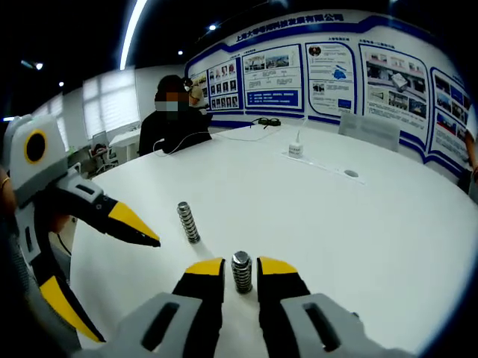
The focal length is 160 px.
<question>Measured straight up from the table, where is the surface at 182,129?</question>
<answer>Its height is 75mm.</answer>
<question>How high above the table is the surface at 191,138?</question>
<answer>It's 26mm up.</answer>
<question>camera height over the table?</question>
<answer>It's 154mm up.</answer>
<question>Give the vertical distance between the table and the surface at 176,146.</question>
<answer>Its height is 18mm.</answer>
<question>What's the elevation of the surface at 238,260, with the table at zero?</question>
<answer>Its height is 57mm.</answer>
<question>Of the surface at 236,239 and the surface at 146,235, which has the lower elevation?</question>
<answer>It's the surface at 236,239.</answer>
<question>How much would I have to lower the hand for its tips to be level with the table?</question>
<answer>The tips are 39mm up.</answer>
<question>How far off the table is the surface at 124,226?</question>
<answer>Its height is 85mm.</answer>
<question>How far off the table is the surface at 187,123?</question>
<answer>It's 93mm up.</answer>
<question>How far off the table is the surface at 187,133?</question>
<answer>Its height is 54mm.</answer>
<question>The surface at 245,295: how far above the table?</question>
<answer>It's 0mm up.</answer>
